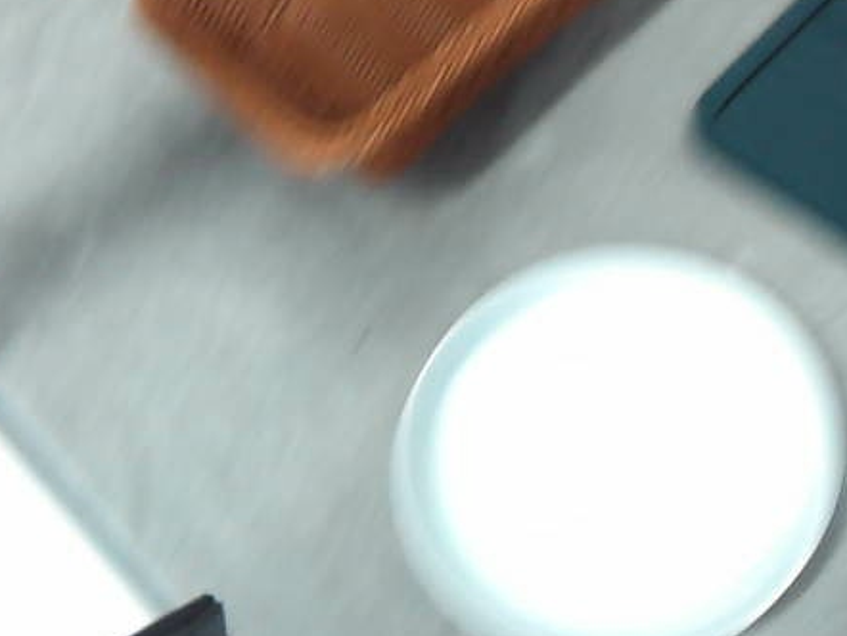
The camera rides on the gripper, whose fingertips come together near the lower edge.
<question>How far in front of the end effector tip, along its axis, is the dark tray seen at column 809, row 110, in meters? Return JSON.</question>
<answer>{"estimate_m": 0.337}</answer>
